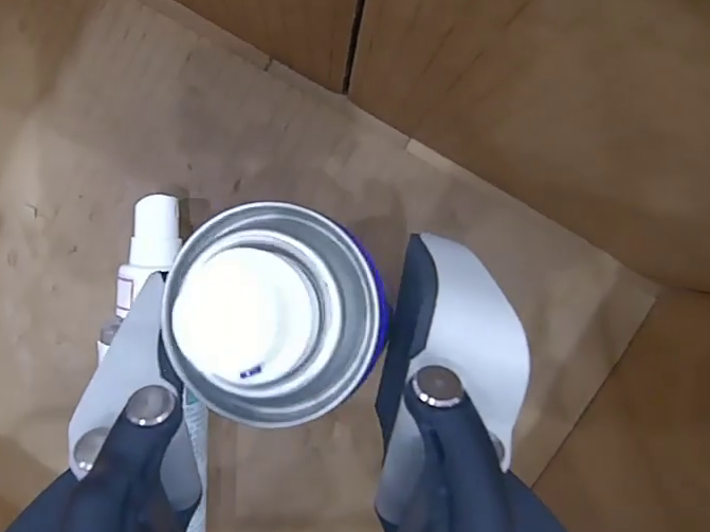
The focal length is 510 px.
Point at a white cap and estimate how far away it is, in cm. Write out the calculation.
Position in the image: (247, 312)
Edges: (181, 287), (310, 346)
Size in the image = sqrt((310 - 181)**2 + (346 - 287)**2) = 142 px
Physical size ~ 2.4 cm
Distance from the camera = focal length * physical size / size in the image = 510 * 2.4 / 142 = 8.6 cm
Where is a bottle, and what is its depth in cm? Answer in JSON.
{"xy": [152, 251], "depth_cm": 17.5}
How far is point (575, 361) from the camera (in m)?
0.195
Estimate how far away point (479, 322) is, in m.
0.099
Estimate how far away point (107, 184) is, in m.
0.200
